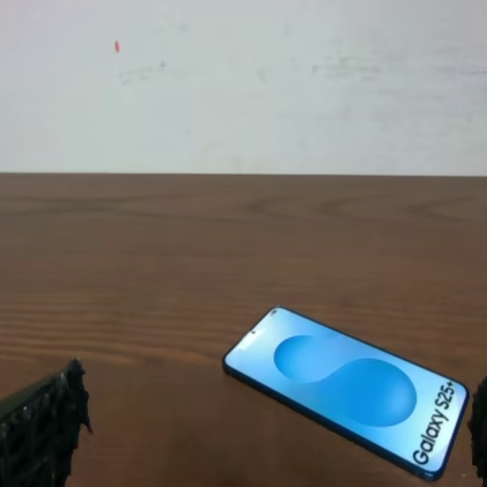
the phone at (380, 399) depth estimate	28.5 centimeters.
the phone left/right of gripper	Right.
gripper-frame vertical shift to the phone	Down by 14.4 centimeters.
